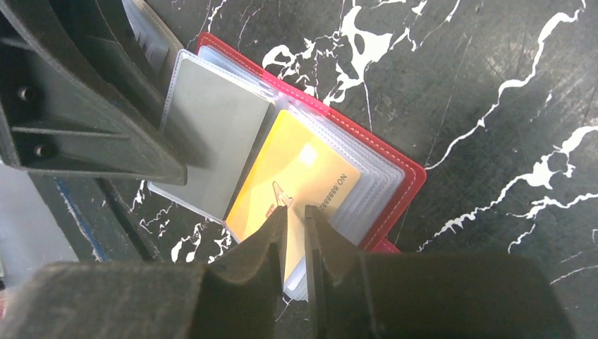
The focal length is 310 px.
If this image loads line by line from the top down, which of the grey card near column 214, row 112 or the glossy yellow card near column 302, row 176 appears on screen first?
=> the grey card
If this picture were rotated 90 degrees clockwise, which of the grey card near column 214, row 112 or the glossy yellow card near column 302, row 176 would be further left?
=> the glossy yellow card
